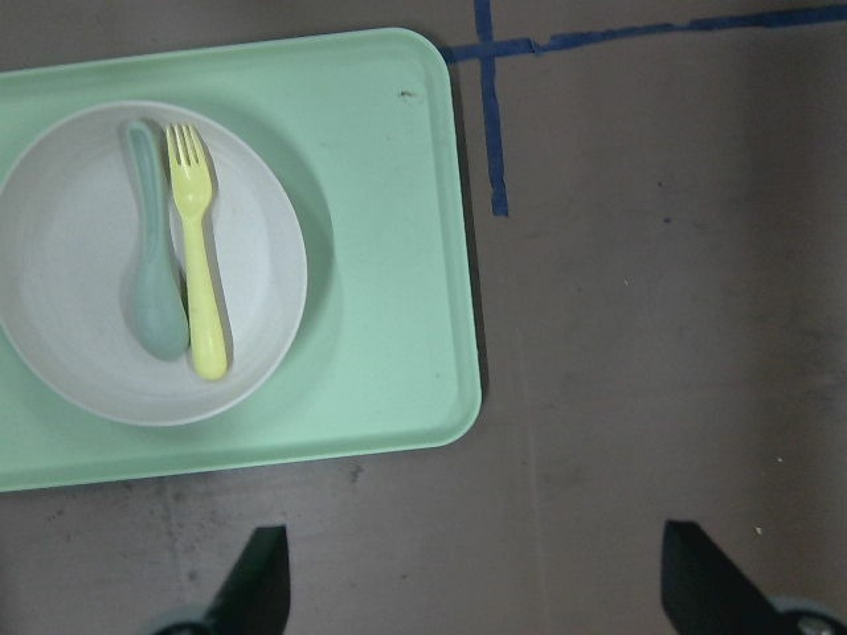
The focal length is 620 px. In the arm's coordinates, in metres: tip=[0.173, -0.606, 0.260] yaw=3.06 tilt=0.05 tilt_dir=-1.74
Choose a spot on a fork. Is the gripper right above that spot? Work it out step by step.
Fork: pixel (192, 188)
Where the gripper would land: (444, 378)
Error right in the image ≈ -0.156 m
Error up in the image ≈ 0.129 m
Image right, in the arm's axes = (cos(yaw), sin(yaw)) = (cos(3.06), sin(3.06)) = (-0.997, 0.082)
Image up, in the arm's axes = (-sin(yaw), cos(yaw)) = (-0.082, -0.997)
Move = error right × image right + error up × image up = -0.156 × (-0.997, 0.082) + 0.129 × (-0.082, -0.997) = (0.145, -0.141) m
Target = tip + move = (0.173, -0.606) + (0.145, -0.141) = (0.318, -0.747) m
Length of the move = √(0.145² + (-0.141)²) = 0.202 m
Lined up (within 0.02 m)? 0.202 ≥ 0.02, so no
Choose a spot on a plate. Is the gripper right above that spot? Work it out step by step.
Plate: pixel (69, 208)
Where the gripper would land: (444, 378)
Error right in the image ≈ -0.240 m
Error up in the image ≈ 0.120 m
Image right, in the arm's axes = (cos(yaw), sin(yaw)) = (cos(3.06), sin(3.06)) = (-0.997, 0.082)
Image up, in the arm's axes = (-sin(yaw), cos(yaw)) = (-0.082, -0.997)
Move = error right × image right + error up × image up = -0.240 × (-0.997, 0.082) + 0.120 × (-0.082, -0.997) = (0.229, -0.139) m
Target = tip + move = (0.173, -0.606) + (0.229, -0.139) = (0.402, -0.745) m
Length of the move = √(0.229² + (-0.139)²) = 0.268 m
Lined up (within 0.02 m)? 0.268 ≥ 0.02, so no
